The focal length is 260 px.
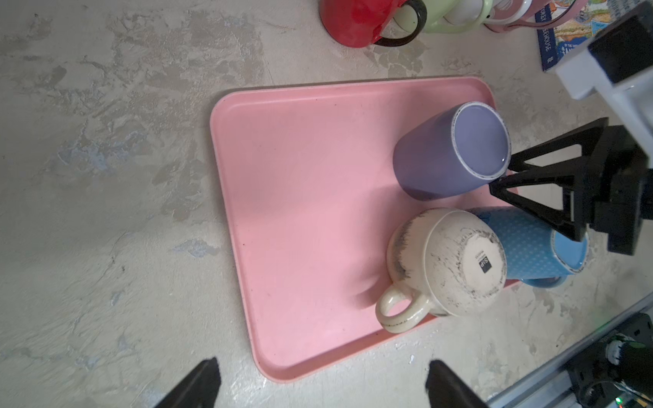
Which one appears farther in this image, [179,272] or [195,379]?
[179,272]

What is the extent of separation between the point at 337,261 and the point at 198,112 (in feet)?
0.662

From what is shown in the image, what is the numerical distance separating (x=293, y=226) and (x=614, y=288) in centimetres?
52.9

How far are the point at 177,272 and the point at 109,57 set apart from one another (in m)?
0.201

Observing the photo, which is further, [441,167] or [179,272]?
[441,167]

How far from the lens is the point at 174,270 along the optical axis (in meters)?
0.234

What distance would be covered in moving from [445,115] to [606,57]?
107 millimetres

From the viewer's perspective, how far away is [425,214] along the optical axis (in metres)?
0.259

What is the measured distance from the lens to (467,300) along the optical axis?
0.724 feet

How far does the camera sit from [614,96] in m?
0.173

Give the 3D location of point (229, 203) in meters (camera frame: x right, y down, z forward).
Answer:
(-0.095, -0.001, 0.251)

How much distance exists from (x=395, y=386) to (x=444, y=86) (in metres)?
0.358

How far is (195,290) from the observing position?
23.7 cm

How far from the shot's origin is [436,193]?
28.8 centimetres

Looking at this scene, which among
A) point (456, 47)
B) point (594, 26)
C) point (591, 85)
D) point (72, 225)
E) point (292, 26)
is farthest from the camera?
point (594, 26)

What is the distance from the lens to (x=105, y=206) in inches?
8.81

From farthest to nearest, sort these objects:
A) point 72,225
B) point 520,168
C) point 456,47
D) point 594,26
point 594,26 > point 456,47 > point 520,168 > point 72,225

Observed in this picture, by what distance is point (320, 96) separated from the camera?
0.973 feet

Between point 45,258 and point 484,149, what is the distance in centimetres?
40.4

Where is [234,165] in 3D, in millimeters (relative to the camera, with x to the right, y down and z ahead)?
(-93, -36, 258)

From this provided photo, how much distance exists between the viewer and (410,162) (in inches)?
11.42

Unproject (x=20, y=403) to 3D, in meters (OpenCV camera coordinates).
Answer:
(-0.233, 0.143, 0.192)

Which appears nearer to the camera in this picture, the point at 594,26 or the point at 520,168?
the point at 520,168
